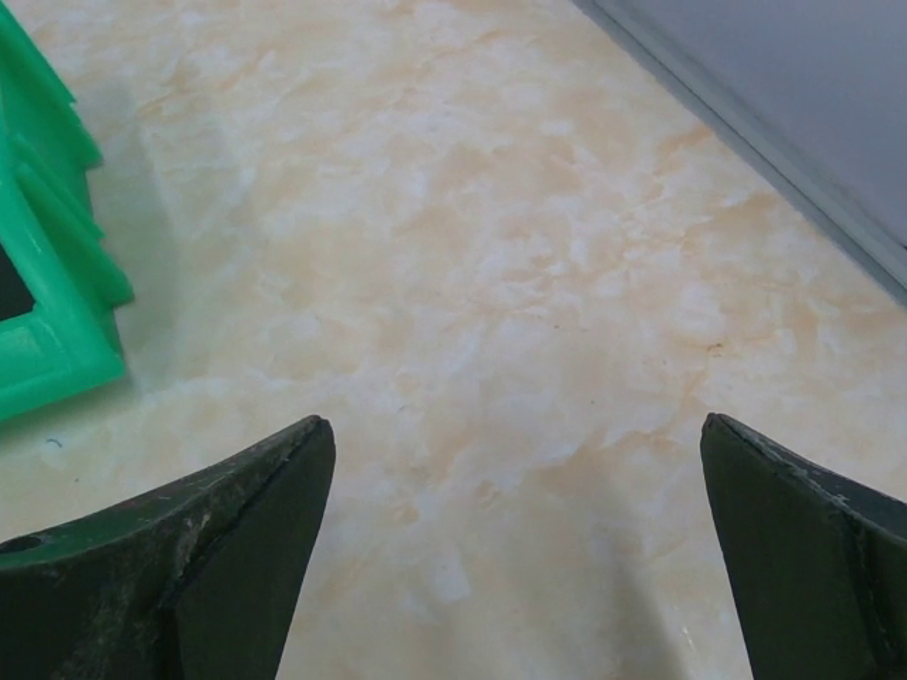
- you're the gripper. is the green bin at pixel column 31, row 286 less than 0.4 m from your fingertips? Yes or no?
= yes
